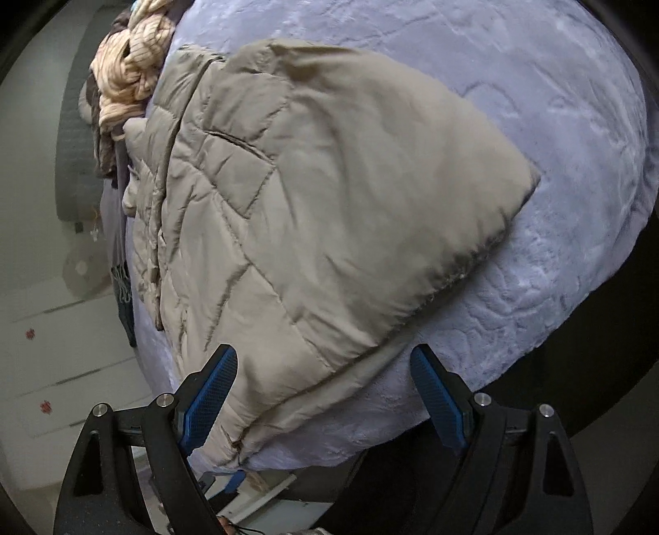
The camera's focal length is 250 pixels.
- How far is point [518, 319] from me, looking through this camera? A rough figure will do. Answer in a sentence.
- Point [518, 319] sits 10 centimeters from the camera.
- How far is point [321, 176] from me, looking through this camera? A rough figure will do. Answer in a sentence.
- Point [321, 176] sits 10 centimeters from the camera.
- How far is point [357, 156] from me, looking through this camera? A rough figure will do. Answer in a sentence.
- Point [357, 156] sits 8 centimeters from the camera.
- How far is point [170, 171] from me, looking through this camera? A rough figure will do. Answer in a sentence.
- Point [170, 171] sits 23 centimeters from the camera.
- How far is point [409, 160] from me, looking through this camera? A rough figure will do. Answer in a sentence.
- Point [409, 160] sits 7 centimeters from the camera.
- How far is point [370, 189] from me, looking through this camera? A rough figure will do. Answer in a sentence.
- Point [370, 189] sits 8 centimeters from the camera.
